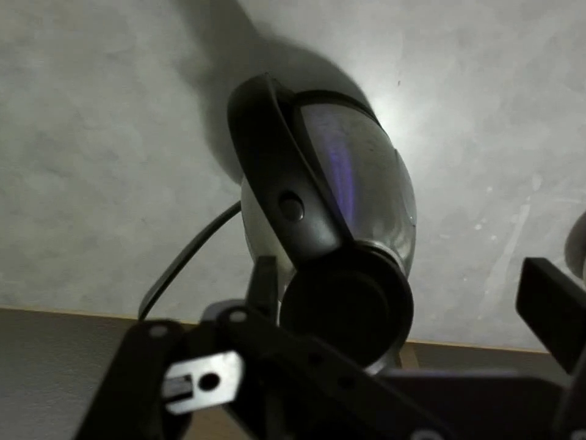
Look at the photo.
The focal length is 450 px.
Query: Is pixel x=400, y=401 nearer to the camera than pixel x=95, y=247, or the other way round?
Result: I'd say pixel x=400, y=401.
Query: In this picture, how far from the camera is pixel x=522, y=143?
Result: Pixel x=522, y=143 sits about 49.7 centimeters away.
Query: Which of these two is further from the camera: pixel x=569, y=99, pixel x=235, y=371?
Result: Pixel x=569, y=99.
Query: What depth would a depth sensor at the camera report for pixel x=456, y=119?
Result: Estimated at 48.0 centimeters.
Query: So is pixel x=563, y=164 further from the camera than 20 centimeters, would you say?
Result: yes
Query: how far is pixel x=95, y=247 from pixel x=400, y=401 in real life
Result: Roughly 54.2 centimeters.
